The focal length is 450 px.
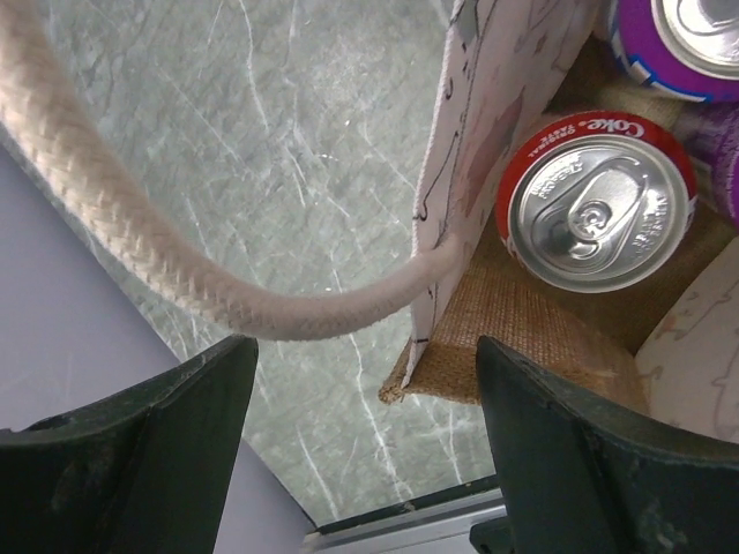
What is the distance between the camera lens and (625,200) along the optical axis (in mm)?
143

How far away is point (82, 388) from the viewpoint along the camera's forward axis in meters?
0.382

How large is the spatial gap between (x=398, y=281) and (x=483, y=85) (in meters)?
0.074

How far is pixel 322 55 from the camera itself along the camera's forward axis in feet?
0.898

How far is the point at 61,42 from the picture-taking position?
0.336m

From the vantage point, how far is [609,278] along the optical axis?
153 mm

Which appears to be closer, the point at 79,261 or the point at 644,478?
the point at 644,478

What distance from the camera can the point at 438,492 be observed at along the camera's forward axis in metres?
0.379

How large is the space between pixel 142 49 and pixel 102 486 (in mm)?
335

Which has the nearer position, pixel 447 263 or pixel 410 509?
pixel 447 263

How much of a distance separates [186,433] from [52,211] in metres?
0.435

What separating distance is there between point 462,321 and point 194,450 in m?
0.125

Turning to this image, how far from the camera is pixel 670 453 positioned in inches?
2.38

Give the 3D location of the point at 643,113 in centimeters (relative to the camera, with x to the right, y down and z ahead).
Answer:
(13.7, -8.3, 22.3)

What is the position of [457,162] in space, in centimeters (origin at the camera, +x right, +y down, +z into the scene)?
(2.9, -3.9, 14.8)

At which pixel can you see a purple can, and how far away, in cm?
(682, 46), 12.4 cm

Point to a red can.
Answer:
(595, 202)

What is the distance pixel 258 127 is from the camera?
0.307m

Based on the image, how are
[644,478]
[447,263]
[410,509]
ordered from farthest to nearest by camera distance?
[410,509], [447,263], [644,478]
